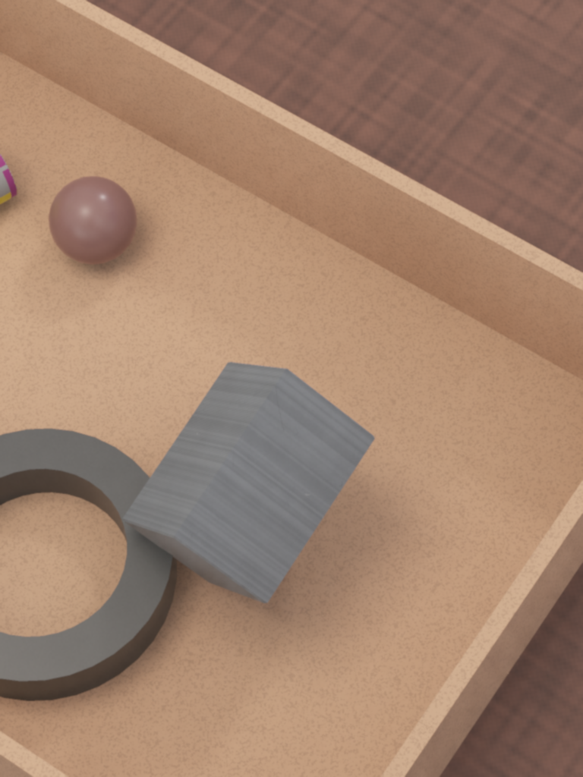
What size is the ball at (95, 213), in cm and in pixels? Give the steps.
Physical size ~ 3.9 cm
Edges: (73, 258), (112, 180)
Size in the image = sqrt((112 - 73)**2 + (258 - 180)**2) = 87 px
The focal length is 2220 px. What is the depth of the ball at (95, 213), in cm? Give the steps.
Depth = focal length * physical size / size in the image = 2220 * 3.9 / 87 = 99.5 cm
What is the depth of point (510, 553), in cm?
94.4
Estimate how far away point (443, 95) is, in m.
1.06
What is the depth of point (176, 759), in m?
0.91
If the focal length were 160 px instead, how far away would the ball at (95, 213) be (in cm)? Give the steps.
Depth = focal length * physical size / size in the image = 160 * 3.9 / 87 = 7.2 cm
